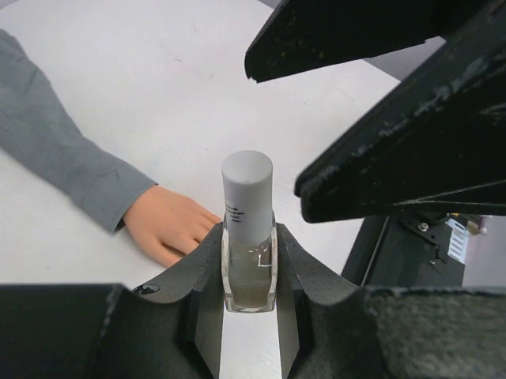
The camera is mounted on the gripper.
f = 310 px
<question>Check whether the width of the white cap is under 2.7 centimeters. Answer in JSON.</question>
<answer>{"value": true}</answer>
